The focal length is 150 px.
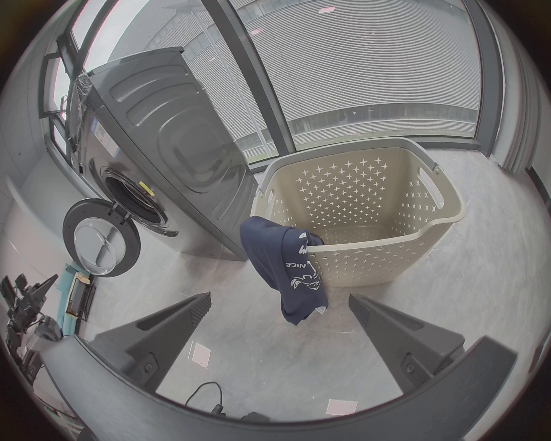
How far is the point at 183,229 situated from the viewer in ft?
1.592

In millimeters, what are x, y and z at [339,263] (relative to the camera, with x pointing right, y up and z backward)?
(120, -83, -262)

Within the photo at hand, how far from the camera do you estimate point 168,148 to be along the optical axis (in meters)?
0.322

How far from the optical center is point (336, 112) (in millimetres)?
729

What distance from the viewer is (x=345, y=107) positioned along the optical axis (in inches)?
27.28

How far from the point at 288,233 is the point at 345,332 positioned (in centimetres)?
39.7

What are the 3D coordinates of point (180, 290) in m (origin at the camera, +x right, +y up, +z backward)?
(-0.525, -0.388, -0.691)

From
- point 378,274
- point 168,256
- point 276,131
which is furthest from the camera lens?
point 168,256

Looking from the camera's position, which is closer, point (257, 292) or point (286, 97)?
point (257, 292)

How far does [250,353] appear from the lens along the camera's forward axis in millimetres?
403

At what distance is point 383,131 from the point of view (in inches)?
28.91

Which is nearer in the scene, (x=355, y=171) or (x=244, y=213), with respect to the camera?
(x=355, y=171)

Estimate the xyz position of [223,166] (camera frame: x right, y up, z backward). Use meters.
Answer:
(-0.195, 0.201, -0.521)

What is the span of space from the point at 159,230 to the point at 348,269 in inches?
31.49

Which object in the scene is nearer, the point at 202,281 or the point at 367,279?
the point at 367,279

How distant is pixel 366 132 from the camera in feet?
2.535

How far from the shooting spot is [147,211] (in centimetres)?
57.7

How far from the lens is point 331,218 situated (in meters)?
0.545

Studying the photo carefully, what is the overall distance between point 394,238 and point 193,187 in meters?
0.489

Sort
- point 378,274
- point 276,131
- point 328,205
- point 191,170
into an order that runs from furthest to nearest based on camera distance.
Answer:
point 276,131, point 328,205, point 191,170, point 378,274

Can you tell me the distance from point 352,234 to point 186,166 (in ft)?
2.010

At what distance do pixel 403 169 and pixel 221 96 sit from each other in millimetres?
1007

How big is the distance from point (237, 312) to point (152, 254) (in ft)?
3.429
